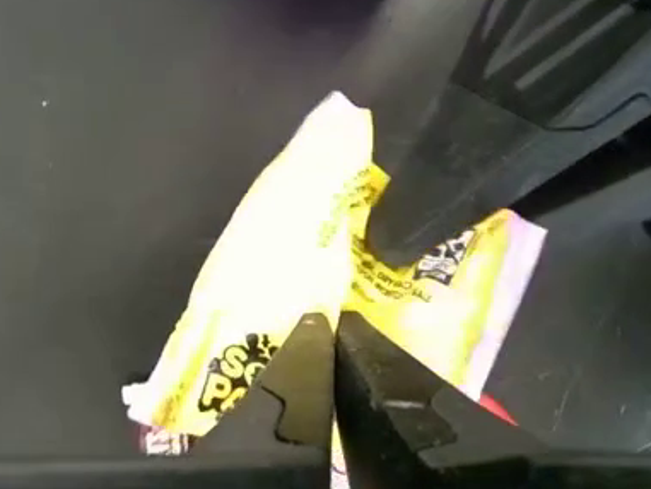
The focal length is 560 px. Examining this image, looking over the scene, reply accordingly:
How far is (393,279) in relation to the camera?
10.8 centimetres

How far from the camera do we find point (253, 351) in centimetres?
9.3

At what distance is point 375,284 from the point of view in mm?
101

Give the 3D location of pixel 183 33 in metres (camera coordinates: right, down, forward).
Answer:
(-0.066, -0.098, 0.253)

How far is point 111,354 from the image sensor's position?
0.233 meters

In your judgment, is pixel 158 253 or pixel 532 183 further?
pixel 158 253

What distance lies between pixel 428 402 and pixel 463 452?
0.44 inches

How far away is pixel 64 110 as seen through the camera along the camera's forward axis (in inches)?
9.17

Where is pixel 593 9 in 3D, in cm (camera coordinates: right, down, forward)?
(4.7, -4.1, 10.3)

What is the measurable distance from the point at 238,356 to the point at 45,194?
0.177 m

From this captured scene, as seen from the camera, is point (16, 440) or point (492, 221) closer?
point (492, 221)

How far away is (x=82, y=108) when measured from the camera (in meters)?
0.236

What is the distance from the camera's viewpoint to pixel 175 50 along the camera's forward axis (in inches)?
9.88

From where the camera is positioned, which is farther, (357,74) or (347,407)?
(357,74)

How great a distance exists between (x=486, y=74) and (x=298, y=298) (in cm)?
5.7

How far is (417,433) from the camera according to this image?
6.3 centimetres

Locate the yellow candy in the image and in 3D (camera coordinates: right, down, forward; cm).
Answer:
[293,317], at (-0.6, 1.2, 9.4)

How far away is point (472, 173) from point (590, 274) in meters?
0.250
